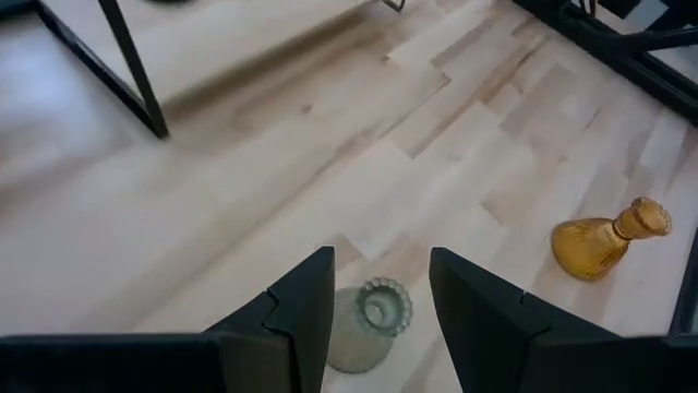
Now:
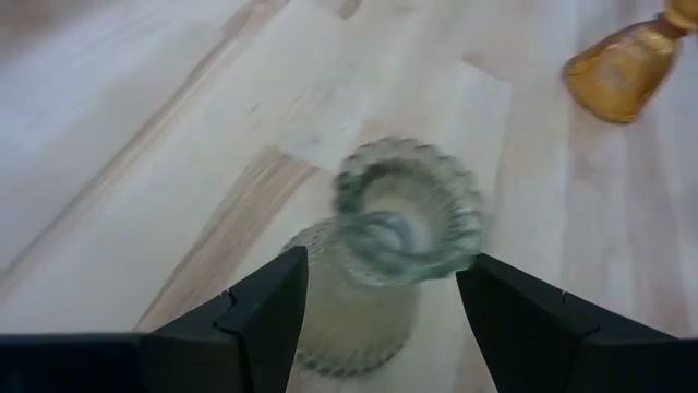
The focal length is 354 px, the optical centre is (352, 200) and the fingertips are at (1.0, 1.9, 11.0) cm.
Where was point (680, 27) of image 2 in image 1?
[621, 235]
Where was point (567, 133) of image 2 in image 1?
[536, 273]
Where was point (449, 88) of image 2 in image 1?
[463, 223]
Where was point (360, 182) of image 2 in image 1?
[368, 292]
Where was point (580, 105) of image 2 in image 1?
[555, 259]
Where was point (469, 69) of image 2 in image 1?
[482, 212]
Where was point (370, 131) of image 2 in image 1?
[402, 239]
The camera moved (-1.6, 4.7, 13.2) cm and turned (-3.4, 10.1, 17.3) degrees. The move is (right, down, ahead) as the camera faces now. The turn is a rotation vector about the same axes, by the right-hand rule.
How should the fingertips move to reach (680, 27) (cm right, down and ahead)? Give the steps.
Same point in image 1: (621, 235)
Lens distortion: small
Without the rotation = (621, 235) rotated by (3.4, -10.1, -17.3) degrees = (530, 147)
Disparity in x = 530 - 680 = -150 px
Pixels from centre = 530 - 352 = 178 px
Depth = (focal length × move right - pixels from centre × move ahead) / disparity = (354 × (-1.6) - 178 × 13.2) / (-150) = (-566.4 - 2349.6) / (-150) = -2916 / (-150) = 19.4 cm
Right of the camera ≈ 18.2 cm
Down from the camera ≈ -9.6 cm
From the fingertips = (right, down, depth) - fingertips = (18.2, -9.6, 19.4) - (1.0, 1.9, 11.0) = (17.2, -11.5, 8.4) cm
Between the fingers? no
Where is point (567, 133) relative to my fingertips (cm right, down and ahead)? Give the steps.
Same point in image 1: (536, 273)
Lens distortion: small
Without the rotation = (536, 273) rotated by (3.4, -10.1, -17.3) degrees = (472, 203)
Disparity in x = 472 - 567 = -95 px
Pixels from centre = 472 - 352 = 120 px
Depth = (focal length × move right - pixels from centre × move ahead) / disparity = (354 × (-1.6) - 120 × 13.2) / (-95) = (-566.4 - 1584) / (-95) = -2150.4 / (-95) = 22.6 cm
Right of the camera ≈ 13.9 cm
Down from the camera ≈ -4.3 cm
From the fingertips = (right, down, depth) - fingertips = (13.9, -4.3, 22.6) - (1.0, 1.9, 11.0) = (12.9, -6.2, 11.6) cm
Between the fingers? no
